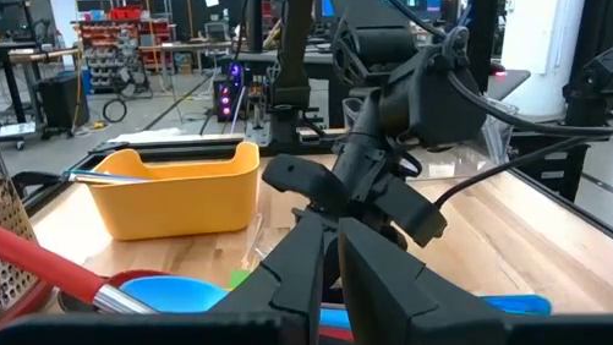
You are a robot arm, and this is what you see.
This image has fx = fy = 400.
i need the depth for point [0, 295]
A: 319 millimeters
B: 91 millimeters
C: 170 millimeters
D: 48 millimeters
A
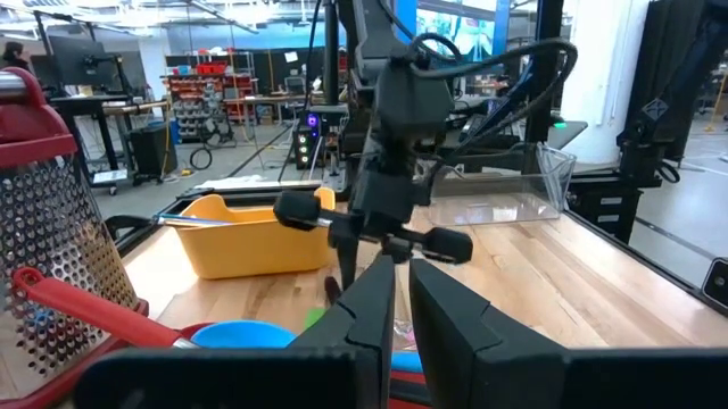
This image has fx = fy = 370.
i need the depth for point [213, 155]
A: 1447 millimeters
B: 859 millimeters
C: 4102 millimeters
D: 2436 millimeters
C
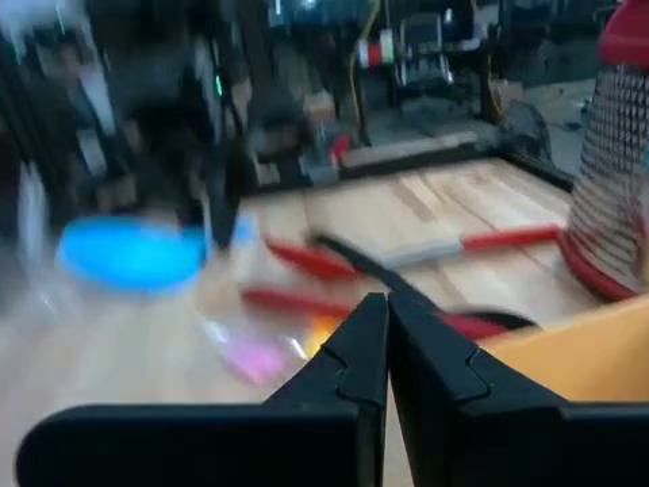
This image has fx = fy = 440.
i need the depth for point [477, 340]
A: 118 millimeters
B: 306 millimeters
C: 494 millimeters
D: 190 millimeters
B
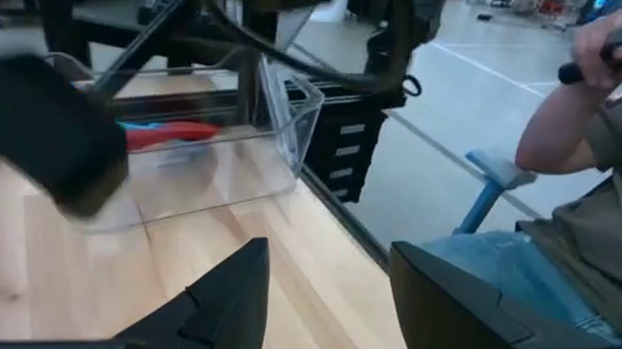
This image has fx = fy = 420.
i need the depth for point [396, 166]
A: 2194 millimeters
B: 3397 millimeters
A
